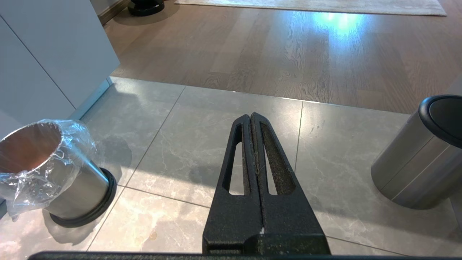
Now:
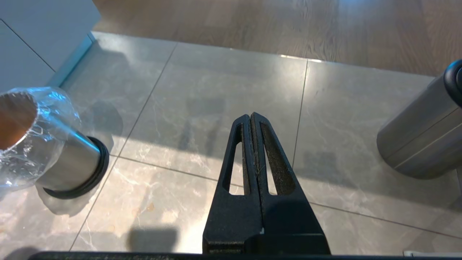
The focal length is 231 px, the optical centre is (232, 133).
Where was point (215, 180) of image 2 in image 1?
hidden
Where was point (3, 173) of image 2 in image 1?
[24, 193]
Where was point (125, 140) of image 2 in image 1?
[133, 171]
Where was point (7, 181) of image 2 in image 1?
[26, 200]
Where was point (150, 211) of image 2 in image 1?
[153, 239]
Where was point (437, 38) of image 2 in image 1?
[417, 83]
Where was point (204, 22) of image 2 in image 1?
[210, 69]
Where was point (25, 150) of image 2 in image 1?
[47, 171]
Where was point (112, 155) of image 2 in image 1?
[119, 185]
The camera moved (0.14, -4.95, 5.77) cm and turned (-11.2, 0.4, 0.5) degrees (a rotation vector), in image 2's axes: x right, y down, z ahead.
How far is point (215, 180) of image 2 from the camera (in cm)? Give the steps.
In image 1: hidden, so can't triangulate
Estimated depth ≈ 73.5 cm
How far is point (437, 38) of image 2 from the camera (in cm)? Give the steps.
In image 1: (417, 83)
Lens distortion: small
With the camera's turn undone = (417, 83) rotated by (11.2, -0.4, -0.5) degrees = (426, 32)
Shift in x = 426 − 437 = -11 px
Pixels from centre = 426 − 232 = 194 px
Depth = (focal length × move right − pixels from centre × move ahead) ÷ shift = (231 × 0.14 − 194 × 5.77) ÷ (-11) = (32.34 − 1119.38) ÷ (-11) = -1087.04 ÷ (-11) = 98.8 cm
